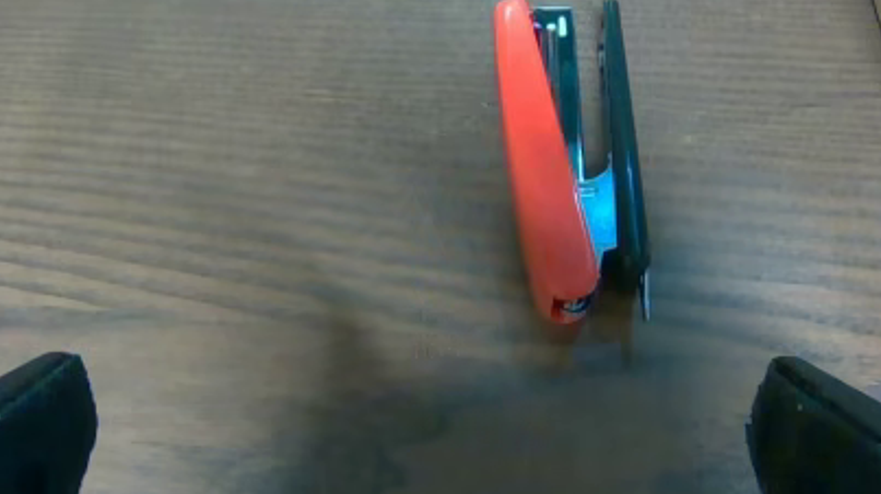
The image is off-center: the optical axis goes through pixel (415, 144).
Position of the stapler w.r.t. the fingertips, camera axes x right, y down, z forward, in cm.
[4.2, -1.1, 8.2]

